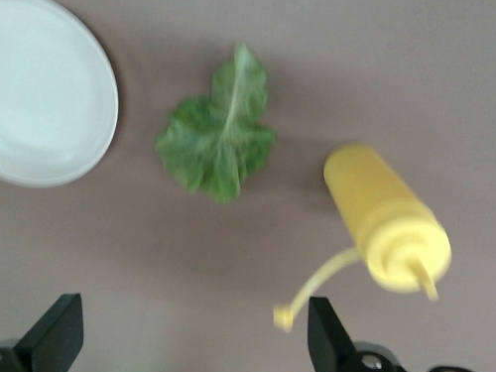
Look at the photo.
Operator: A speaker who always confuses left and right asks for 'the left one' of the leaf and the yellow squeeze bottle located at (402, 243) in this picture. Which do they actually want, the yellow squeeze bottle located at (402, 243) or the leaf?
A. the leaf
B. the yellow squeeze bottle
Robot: B. the yellow squeeze bottle
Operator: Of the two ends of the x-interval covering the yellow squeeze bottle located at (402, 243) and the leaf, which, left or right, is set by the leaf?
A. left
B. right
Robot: A. left
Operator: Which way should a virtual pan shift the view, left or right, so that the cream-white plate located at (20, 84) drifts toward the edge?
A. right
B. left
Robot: A. right
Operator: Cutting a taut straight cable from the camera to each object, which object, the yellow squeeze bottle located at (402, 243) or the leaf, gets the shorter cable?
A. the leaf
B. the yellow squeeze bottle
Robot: B. the yellow squeeze bottle
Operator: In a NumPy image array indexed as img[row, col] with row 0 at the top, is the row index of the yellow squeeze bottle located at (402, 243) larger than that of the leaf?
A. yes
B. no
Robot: A. yes
